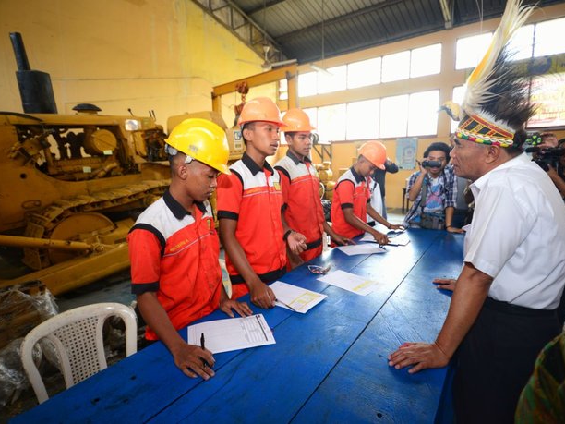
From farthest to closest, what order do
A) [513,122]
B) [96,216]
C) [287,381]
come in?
[96,216], [513,122], [287,381]

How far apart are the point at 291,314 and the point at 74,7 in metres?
10.8

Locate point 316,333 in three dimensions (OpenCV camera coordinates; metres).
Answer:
(0.16, 0.59, 1.36)

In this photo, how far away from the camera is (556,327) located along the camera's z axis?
1200 mm

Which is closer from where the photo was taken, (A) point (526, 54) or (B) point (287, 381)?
(B) point (287, 381)

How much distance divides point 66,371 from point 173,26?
1201cm

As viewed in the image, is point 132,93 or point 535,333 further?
point 132,93

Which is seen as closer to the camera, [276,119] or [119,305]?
[119,305]

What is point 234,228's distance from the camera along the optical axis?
1.94 m

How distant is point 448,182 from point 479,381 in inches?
108

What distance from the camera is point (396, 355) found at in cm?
118

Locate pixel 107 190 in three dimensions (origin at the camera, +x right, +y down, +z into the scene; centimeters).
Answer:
(-315, -38, 487)

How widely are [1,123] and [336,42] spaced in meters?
12.7

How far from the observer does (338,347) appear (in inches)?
49.4

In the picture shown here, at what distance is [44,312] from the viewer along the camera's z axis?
2580 millimetres

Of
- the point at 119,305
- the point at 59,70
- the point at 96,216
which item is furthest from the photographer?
the point at 59,70

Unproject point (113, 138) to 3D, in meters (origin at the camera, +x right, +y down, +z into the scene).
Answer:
(-3.13, -1.36, 5.00)

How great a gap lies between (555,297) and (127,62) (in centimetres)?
1131

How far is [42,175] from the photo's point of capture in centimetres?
409

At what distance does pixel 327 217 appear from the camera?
26.4 ft

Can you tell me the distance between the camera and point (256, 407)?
0.94 m

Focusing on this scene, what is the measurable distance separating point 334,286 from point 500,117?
4.21 feet

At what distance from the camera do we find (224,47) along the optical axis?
1220 centimetres
